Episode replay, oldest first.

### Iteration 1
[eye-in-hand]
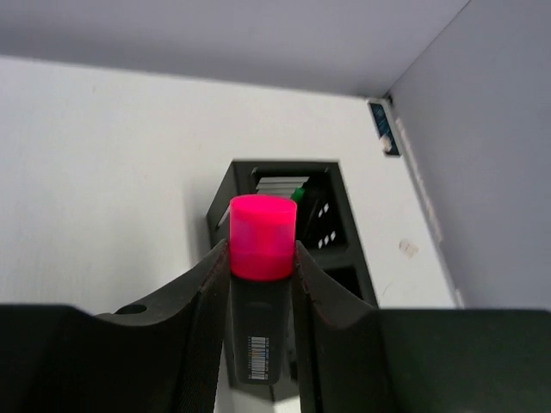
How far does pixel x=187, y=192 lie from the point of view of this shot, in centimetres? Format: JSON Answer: {"result_cm": 40.1}
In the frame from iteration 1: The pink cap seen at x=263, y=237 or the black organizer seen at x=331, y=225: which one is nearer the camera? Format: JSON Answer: {"result": "pink cap"}

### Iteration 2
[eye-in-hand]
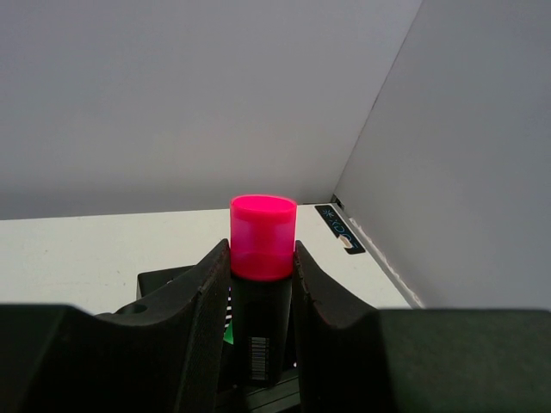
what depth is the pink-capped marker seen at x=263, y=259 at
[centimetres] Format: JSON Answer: {"result_cm": 13.0}
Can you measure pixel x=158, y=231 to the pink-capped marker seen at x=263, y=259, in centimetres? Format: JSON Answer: {"result_cm": 32.1}
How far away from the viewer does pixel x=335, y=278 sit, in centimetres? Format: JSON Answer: {"result_cm": 44.2}
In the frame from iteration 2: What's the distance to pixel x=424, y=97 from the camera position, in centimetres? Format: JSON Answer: {"result_cm": 44.7}

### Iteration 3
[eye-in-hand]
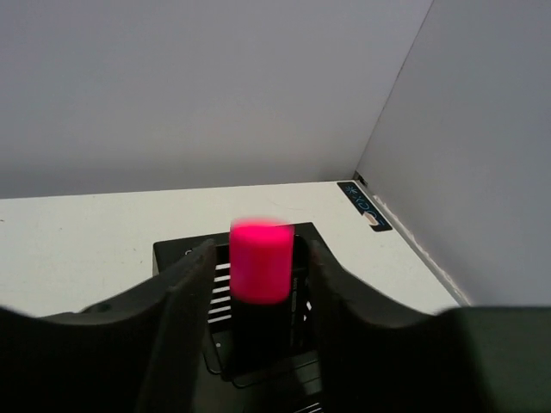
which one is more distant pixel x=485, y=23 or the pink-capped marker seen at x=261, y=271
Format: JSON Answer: {"result": "pixel x=485, y=23"}
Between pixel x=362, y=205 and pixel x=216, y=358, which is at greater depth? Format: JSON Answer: {"result": "pixel x=362, y=205"}
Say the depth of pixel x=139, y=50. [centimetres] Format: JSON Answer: {"result_cm": 33.8}
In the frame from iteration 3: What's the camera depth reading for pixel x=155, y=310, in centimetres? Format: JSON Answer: {"result_cm": 7.6}
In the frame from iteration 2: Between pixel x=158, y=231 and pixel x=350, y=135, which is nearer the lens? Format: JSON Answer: {"result": "pixel x=158, y=231"}
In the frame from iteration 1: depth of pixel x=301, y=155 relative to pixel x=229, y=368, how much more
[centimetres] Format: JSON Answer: {"result_cm": 15.0}
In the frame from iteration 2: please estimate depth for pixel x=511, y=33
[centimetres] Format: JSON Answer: {"result_cm": 35.0}
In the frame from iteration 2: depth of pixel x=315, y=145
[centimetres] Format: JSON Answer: {"result_cm": 53.1}
